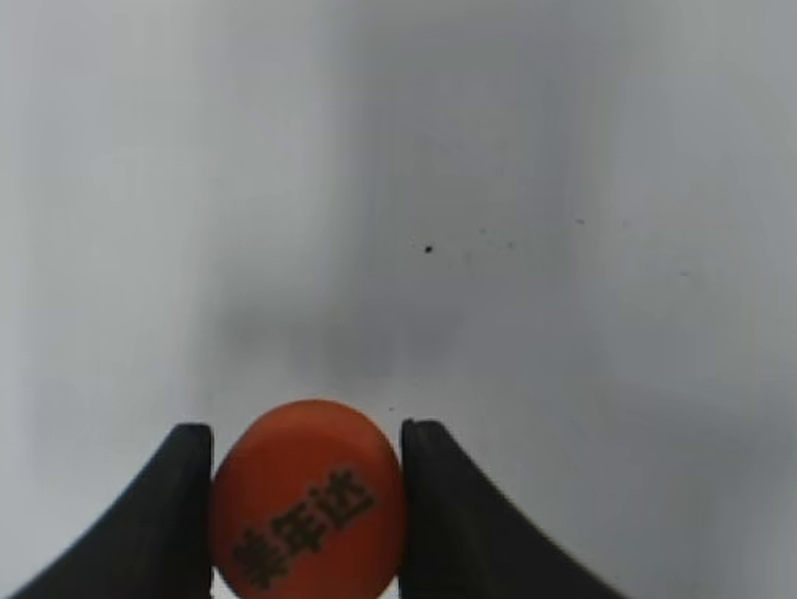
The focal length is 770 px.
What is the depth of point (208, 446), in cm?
10.8
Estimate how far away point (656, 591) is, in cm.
14.1
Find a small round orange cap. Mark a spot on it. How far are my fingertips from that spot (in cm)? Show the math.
Where the fingertips would meet: at (309, 485), depth: about 12.1 cm
Small round orange cap: at (307, 513), depth: about 10.4 cm
Ahead = object depth - fingertip depth = 10.4 - 12.1 = -1.7 cm
Right of the fingertips: about 0.0 cm
Down from the fingertips: about 0.0 cm
Straight-line distance = sqrt(ahead^2 + right^2 + down^2) = sqrt((-1.7)^2 + 0.0^2 + 0.0^2) = 1.7 cm
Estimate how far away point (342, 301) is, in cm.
14.2
